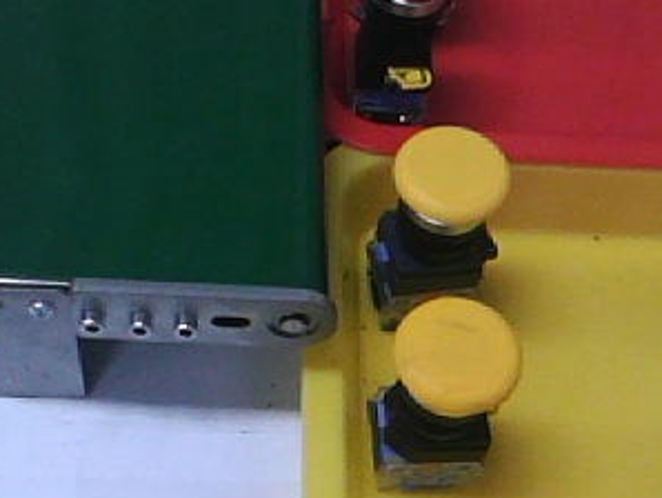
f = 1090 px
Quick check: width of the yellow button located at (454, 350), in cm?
3.6
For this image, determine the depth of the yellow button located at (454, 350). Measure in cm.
31.5
